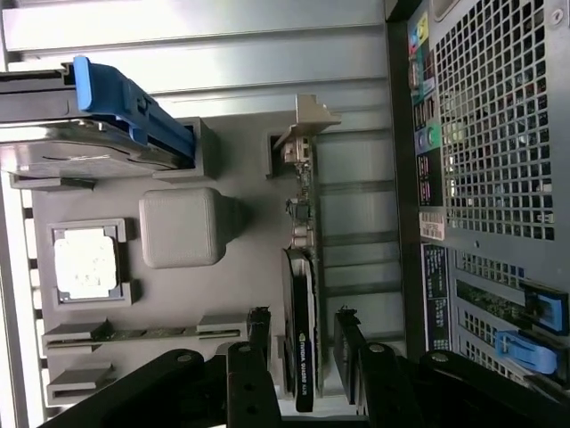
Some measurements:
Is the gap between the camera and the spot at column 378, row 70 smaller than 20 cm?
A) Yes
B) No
B)
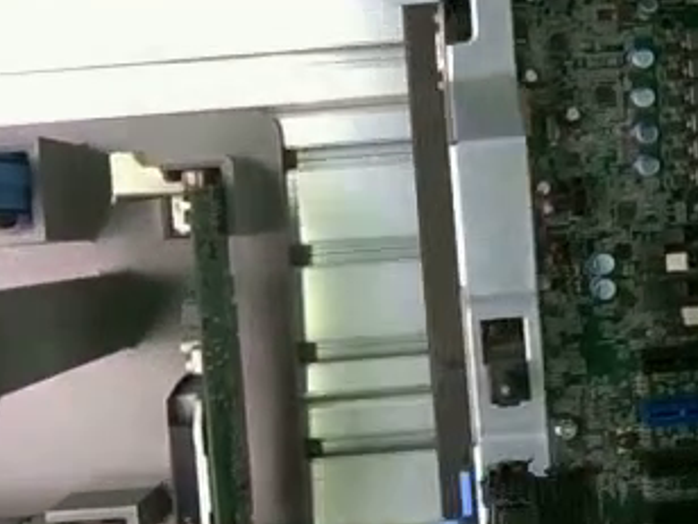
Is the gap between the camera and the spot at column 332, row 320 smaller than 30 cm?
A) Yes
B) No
B)
